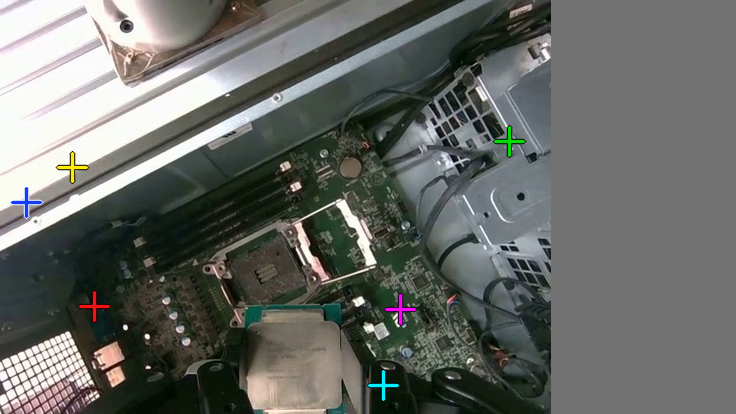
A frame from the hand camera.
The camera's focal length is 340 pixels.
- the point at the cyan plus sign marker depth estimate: 10.2 cm
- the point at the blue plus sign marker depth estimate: 17.3 cm
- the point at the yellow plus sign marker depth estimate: 35.2 cm
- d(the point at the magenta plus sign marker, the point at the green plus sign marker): 16.5 cm
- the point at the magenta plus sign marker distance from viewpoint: 31.1 cm
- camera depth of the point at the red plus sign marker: 31.4 cm
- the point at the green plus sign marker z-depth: 24.5 cm
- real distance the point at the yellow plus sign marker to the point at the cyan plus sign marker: 36.1 cm
